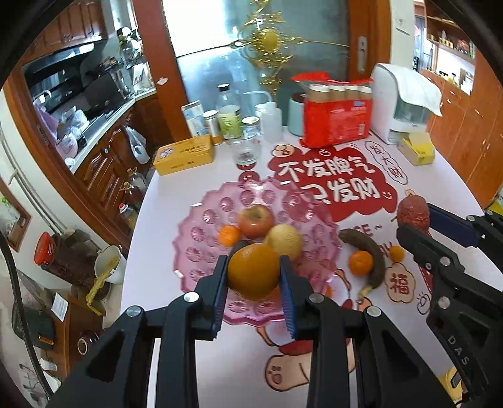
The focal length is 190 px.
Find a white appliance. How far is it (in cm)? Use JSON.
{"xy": [399, 106], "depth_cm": 41.1}
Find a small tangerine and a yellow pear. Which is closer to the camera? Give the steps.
Small tangerine: pixel (229, 235), depth ≈ 34.4 cm
Yellow pear: pixel (283, 242), depth ≈ 29.0 cm
Comparison: 29.0 < 34.4
Closer: yellow pear
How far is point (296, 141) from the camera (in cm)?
58.0
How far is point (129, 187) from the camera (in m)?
1.300
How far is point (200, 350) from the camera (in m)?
0.256
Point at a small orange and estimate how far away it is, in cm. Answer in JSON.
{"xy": [396, 253], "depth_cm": 29.2}
